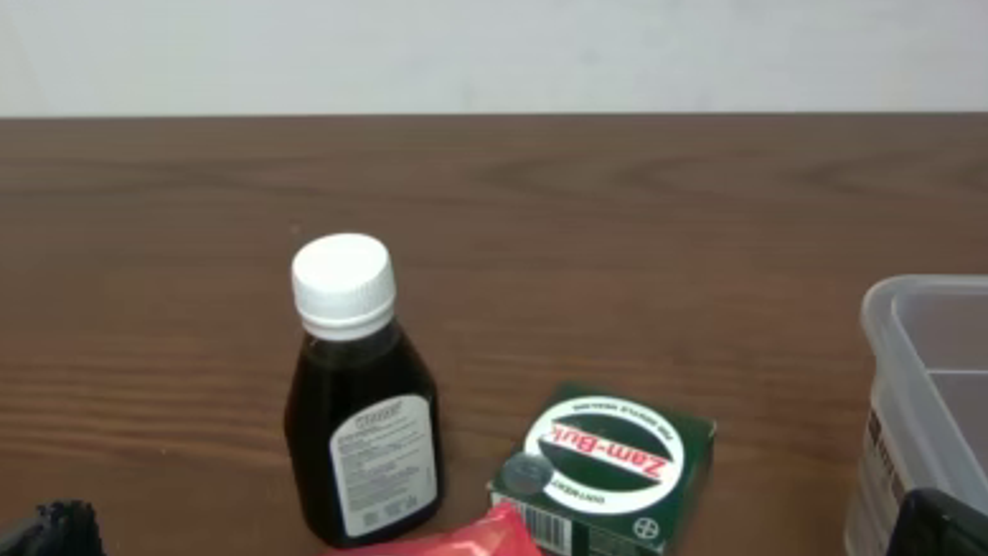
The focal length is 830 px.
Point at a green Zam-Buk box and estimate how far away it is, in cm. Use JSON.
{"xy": [603, 473], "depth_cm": 28.3}
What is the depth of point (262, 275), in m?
0.446
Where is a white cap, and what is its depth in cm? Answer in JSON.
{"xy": [344, 265], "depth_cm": 24.8}
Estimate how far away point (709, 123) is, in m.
0.587
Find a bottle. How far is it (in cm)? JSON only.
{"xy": [359, 412], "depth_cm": 25.7}
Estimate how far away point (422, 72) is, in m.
0.602
